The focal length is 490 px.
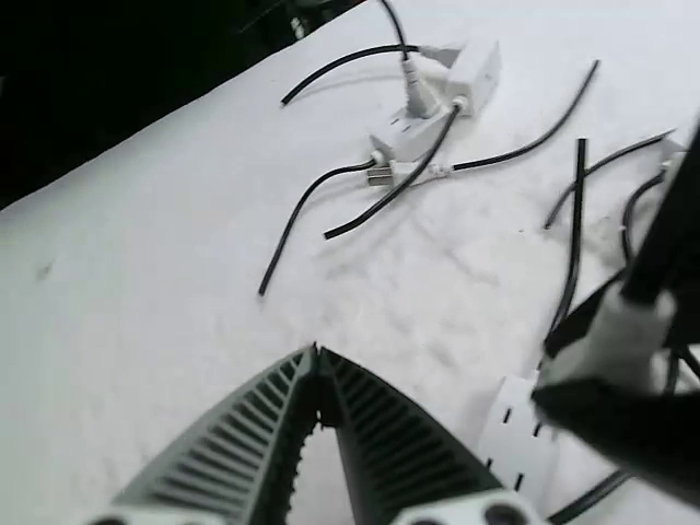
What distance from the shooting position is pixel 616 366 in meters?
0.092

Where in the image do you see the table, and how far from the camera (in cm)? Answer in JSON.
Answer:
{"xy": [131, 306], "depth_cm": 33.5}

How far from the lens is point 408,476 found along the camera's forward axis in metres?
0.082

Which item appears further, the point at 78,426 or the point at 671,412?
the point at 78,426

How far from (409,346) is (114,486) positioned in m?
0.174

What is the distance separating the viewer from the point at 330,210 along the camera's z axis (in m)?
0.319

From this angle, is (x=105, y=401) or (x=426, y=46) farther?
(x=426, y=46)

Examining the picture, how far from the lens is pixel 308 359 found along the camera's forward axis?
0.120 meters

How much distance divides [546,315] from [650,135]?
4.73 inches

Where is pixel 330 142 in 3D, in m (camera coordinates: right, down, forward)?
(-0.015, -0.088, 0.356)

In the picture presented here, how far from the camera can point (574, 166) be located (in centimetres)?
27.2

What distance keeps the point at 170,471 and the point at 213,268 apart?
0.251 meters

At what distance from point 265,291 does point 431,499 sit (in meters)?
0.234

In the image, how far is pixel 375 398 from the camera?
0.332 feet

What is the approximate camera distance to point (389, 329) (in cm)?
25.7

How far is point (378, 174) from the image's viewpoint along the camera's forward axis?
31.7cm

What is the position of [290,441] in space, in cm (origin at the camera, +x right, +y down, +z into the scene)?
(-1.2, 3.5, 9.7)

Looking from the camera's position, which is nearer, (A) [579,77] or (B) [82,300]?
(A) [579,77]
